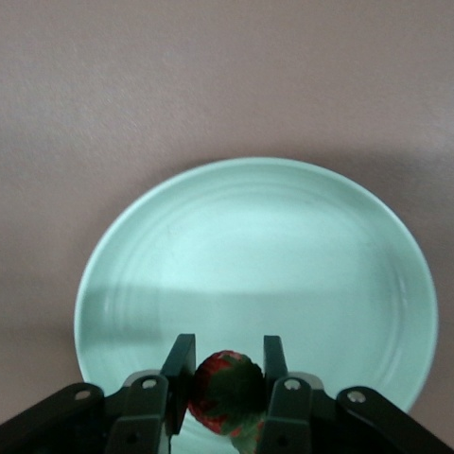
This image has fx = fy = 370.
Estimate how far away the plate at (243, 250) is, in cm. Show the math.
Actual size ≈ 18.5 cm
Edge pixels: (85, 270), (433, 289)
Apparent size = √((433 - 85)² + (289 - 270)²) = 349 px
Distance = focal length · actual size / apparent size = 370 · 18.5 / 349 = 19.6 cm
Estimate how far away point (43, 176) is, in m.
0.202
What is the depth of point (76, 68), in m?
0.191
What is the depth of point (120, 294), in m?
0.206
